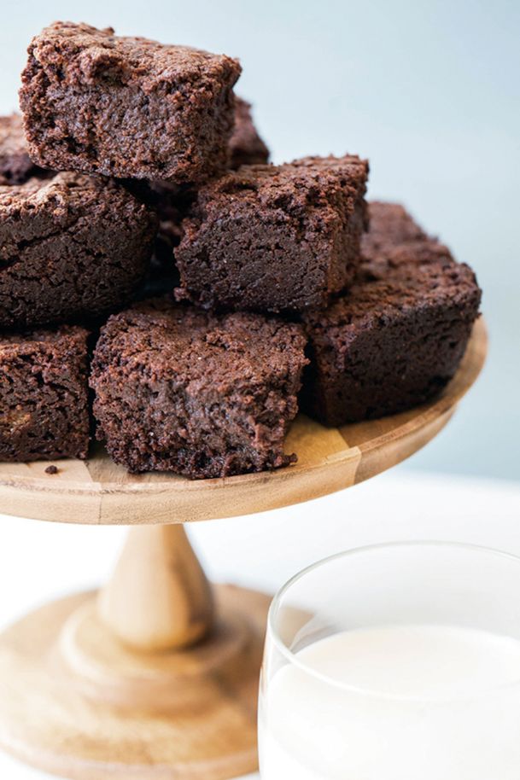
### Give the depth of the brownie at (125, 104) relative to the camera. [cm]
37.7cm

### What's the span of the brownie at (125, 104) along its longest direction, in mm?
55mm

